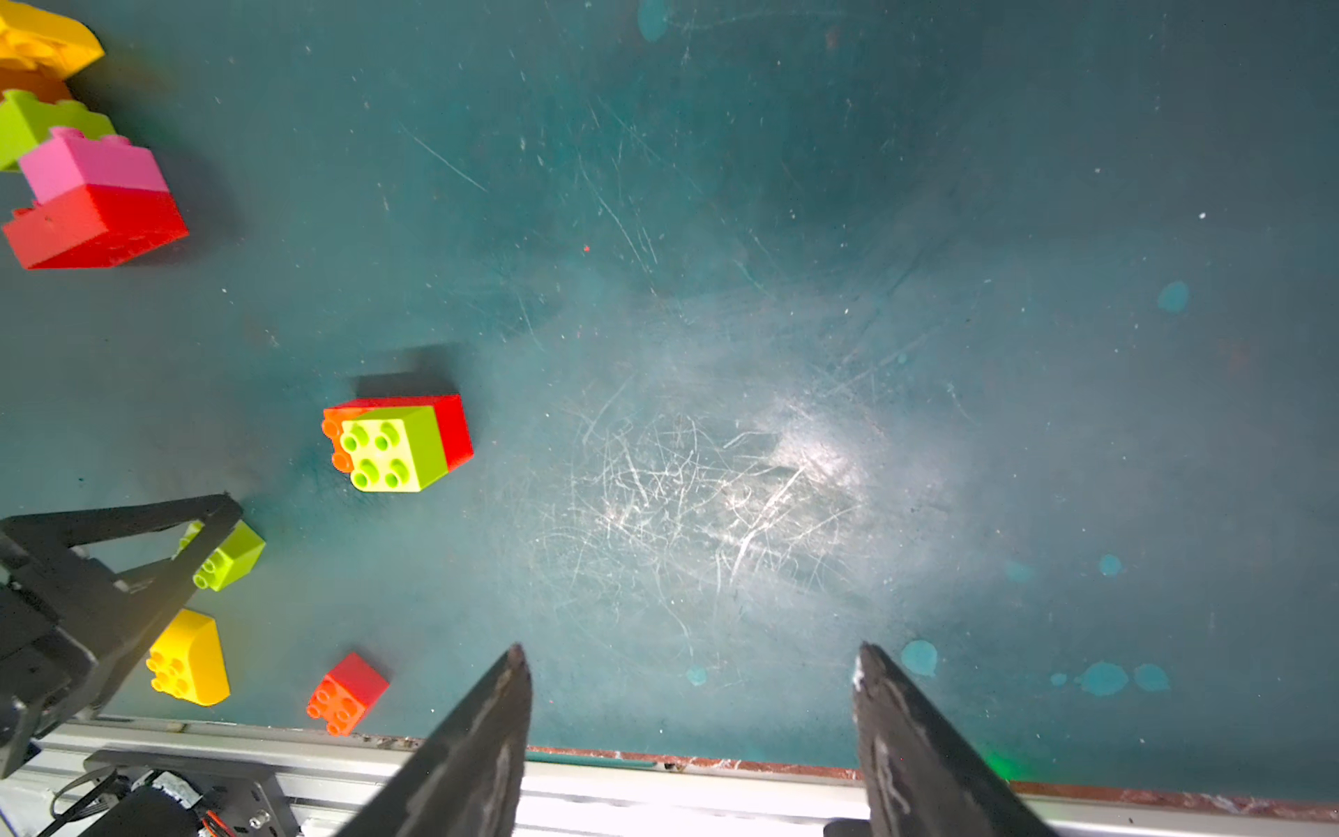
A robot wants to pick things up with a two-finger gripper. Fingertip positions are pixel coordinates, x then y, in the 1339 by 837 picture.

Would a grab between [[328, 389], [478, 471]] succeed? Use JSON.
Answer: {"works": true}

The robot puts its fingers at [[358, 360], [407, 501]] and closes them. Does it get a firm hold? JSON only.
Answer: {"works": true}

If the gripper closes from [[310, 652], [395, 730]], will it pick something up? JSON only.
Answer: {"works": true}

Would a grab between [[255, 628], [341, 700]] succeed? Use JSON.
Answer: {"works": false, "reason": "finger_hits_object"}

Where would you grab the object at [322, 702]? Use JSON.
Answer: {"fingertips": [[323, 661], [388, 715]]}

